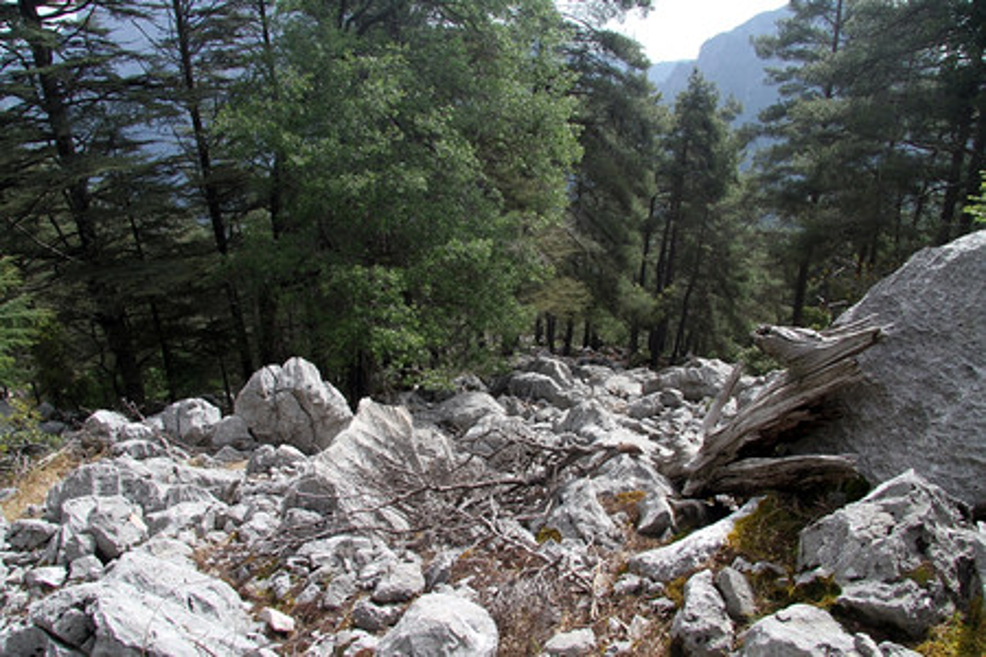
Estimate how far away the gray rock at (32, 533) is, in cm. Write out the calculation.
Opposite edges: (7, 532), (57, 532)
Real size ≈ 37.8 cm
Apparent size = 57 - 7 = 50 px
Focal length ≈ 620 px
Depth = focal length × real size / apparent size = 620 × 37.8 / 50 = 468.7 cm
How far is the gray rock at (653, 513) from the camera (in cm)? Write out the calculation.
Opposite edges: (655, 494), (655, 537)
Real size ≈ 30.8 cm
Apparent size = 537 - 494 = 43 px
Depth = focal length × real size / apparent size = 620 × 30.8 / 43 = 444.1 cm
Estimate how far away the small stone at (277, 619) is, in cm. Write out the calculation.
Opposite edges: (259, 612), (294, 630)
Real size ≈ 22.9 cm
Apparent size = √((294 - 259)² + (630 - 612)²) = 39 px
Depth = focal length × real size / apparent size = 620 × 22.9 / 39 = 364.1 cm
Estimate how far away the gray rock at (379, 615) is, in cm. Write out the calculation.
Opposite edges: (352, 610), (397, 620)
Real size ≈ 26.7 cm
Apparent size = √((397 - 352)² + (620 - 610)²) = 46 px
Depth = focal length × real size / apparent size = 620 × 26.7 / 46 = 359.9 cm
